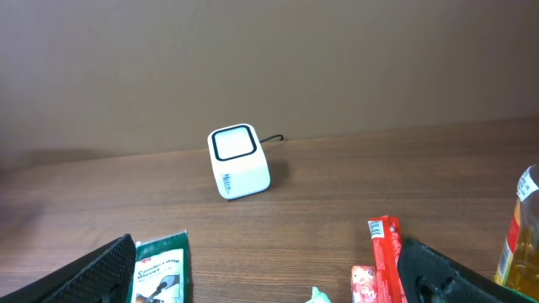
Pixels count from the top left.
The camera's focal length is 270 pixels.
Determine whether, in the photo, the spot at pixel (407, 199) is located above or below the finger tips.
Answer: Above.
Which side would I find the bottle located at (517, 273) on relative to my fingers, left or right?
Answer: Right.
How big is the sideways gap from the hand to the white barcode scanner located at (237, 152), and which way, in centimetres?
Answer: Left by 5.3 cm.
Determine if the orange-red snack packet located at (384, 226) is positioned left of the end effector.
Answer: No.
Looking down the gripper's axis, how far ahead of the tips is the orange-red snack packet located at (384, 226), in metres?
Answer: Approx. 0.164 m.
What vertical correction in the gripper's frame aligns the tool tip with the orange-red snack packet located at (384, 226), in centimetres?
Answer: Down by 12.7 cm.
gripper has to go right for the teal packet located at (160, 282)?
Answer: No.
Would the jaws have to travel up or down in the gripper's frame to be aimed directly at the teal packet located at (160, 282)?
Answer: Down.
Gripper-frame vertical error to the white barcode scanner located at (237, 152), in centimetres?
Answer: Down by 12.6 cm.
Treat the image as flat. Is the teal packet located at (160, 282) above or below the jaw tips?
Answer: Below.
